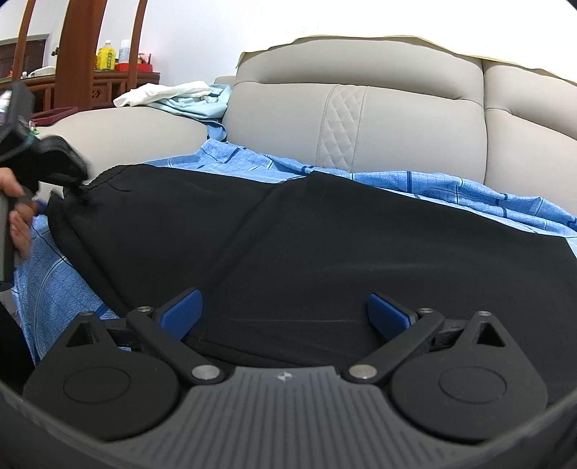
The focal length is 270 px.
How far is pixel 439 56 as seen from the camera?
46.5cm

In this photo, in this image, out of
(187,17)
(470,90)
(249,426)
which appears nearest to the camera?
(249,426)

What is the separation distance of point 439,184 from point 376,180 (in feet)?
0.397

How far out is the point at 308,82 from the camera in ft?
2.021

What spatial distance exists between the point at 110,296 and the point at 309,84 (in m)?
0.635

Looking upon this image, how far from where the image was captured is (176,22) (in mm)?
1035

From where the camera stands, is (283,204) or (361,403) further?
(283,204)

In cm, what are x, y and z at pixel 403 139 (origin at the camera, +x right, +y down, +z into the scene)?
(24.3, -18.2, 49.8)

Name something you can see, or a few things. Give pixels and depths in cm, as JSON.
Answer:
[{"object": "sofa backrest", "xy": [361, 123], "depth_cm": 53.0}, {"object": "blue checked sheet", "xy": [451, 188], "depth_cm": 42.3}]

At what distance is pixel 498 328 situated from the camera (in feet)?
0.211

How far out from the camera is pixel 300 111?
591 mm

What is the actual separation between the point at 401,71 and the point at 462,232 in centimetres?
50.4

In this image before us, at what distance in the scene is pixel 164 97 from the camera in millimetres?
608

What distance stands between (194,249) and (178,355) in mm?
121

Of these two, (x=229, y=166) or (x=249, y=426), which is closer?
(x=249, y=426)

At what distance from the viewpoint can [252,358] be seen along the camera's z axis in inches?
4.28

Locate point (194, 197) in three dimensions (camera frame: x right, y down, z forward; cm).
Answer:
(-8.7, -2.8, 24.4)

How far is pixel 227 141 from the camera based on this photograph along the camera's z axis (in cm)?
67.8
